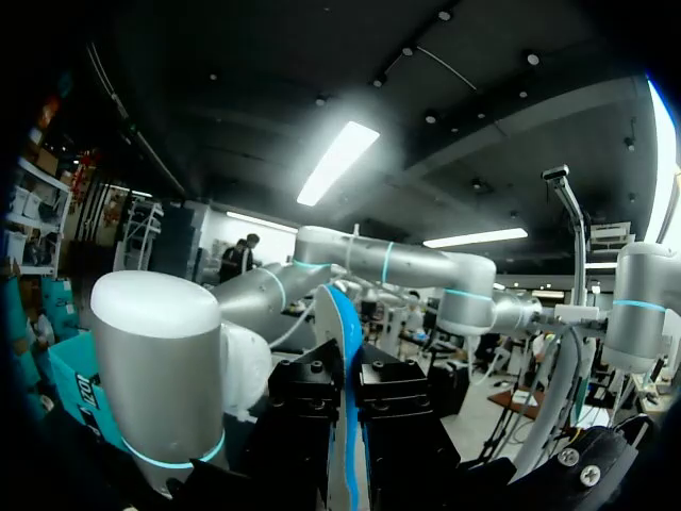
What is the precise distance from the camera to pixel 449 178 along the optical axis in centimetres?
273.5

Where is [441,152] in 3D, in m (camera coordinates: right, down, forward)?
(0.991, -1.153, 2.018)

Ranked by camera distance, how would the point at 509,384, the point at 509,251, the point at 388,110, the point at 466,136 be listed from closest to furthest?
1. the point at 466,136
2. the point at 388,110
3. the point at 509,384
4. the point at 509,251

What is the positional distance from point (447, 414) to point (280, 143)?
391.1 cm

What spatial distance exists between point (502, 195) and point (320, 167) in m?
2.64

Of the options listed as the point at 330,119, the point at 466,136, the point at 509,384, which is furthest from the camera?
the point at 509,384

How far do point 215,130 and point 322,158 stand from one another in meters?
1.98

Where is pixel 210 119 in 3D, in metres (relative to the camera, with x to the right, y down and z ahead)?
(-1.892, -1.974, 2.214)

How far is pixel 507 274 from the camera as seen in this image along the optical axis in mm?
5059

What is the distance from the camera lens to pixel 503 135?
56.08 inches

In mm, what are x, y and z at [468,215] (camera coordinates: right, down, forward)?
(2171, -833, 3532)

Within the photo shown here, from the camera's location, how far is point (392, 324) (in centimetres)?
211.2

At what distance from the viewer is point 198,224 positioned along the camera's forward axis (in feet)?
13.84

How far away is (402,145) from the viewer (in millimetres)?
2389

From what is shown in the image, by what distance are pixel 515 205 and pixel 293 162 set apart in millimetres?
3607

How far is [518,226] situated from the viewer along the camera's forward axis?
327.7 centimetres

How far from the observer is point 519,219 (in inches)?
121.47

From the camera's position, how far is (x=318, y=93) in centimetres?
181.1

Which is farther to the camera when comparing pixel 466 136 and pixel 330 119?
pixel 330 119

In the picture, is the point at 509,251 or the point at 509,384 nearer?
the point at 509,384

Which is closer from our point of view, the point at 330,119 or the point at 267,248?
the point at 330,119

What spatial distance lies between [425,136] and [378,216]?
2420 mm

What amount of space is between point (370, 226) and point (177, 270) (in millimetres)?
4179
